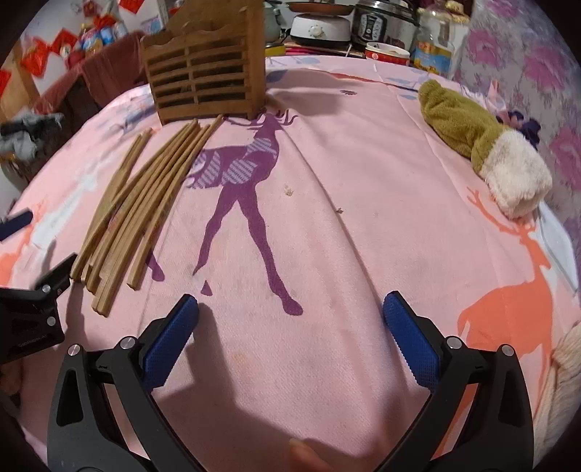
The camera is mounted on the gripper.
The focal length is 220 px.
[request] Measure the straight-line distance from pixel (311, 153) to pixel (105, 211). Measure in mm. A rough figure will do.
[reply] 194 mm
[request] Measure the straight-line distance from pixel (305, 94) to pixel (232, 122). Measure in mm. A rough figure will do.
[reply] 113 mm
[request] Measure the straight-line distance from pixel (186, 398) to pixel (385, 285). Measure in mm. A rough figure will do.
[reply] 121 mm
[request] Let me know the depth of pixel (232, 122). Measure in mm. A rough figure will do.
[reply] 227 mm
[request] what is distance of pixel (105, 211) to the camera
Measure in mm. A rough figure will do.
[reply] 151 mm
[request] distance from camera to pixel (385, 285), in mm? A rough figure will do.
[reply] 112 mm
[request] Depth reading at pixel (186, 398), in mm? A rough figure will do.
[reply] 79 mm
[request] Is pixel (305, 94) more than 500 mm from where the picture was taken?
[reply] No
